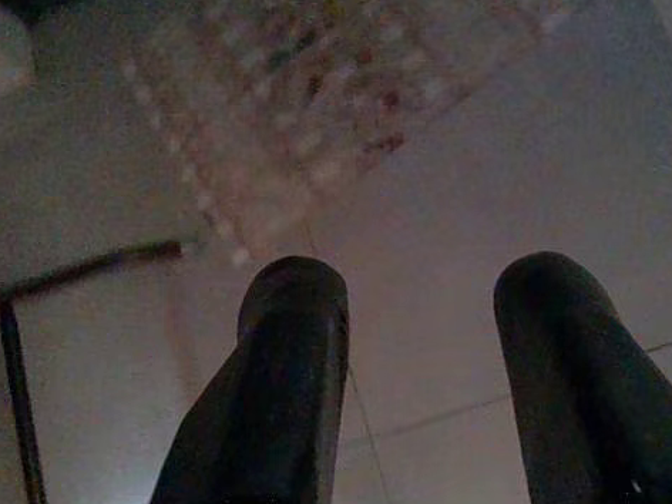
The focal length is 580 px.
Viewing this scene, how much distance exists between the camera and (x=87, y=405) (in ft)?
2.477

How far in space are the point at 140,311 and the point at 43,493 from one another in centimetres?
25.8

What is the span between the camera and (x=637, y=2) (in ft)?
2.104

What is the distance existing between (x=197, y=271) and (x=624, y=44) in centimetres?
58.4

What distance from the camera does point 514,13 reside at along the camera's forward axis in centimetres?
68.3

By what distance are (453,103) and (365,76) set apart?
4.71 inches

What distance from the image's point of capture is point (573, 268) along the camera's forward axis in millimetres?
90

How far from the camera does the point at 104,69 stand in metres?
0.863

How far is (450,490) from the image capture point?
61.5 cm

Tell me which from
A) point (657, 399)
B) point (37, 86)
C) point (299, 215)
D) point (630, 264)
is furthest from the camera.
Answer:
point (37, 86)

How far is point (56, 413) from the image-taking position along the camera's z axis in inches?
30.12

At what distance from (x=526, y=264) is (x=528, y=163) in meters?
0.591

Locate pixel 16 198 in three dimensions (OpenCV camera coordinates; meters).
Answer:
(-0.462, -0.077, 0.871)

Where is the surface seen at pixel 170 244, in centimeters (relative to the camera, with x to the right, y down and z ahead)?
(-21.5, -1.0, 76.9)

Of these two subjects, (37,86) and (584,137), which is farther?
(37,86)

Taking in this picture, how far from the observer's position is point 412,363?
64.9cm

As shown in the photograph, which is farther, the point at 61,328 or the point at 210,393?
the point at 61,328

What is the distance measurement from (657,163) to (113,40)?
756 mm

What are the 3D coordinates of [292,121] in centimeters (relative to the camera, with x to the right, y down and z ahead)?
(-5.5, -16.7, 74.5)

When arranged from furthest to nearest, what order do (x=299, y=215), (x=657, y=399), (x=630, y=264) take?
(x=299, y=215) > (x=630, y=264) > (x=657, y=399)

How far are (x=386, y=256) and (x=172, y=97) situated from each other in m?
0.382

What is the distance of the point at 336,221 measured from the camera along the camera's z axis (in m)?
0.705
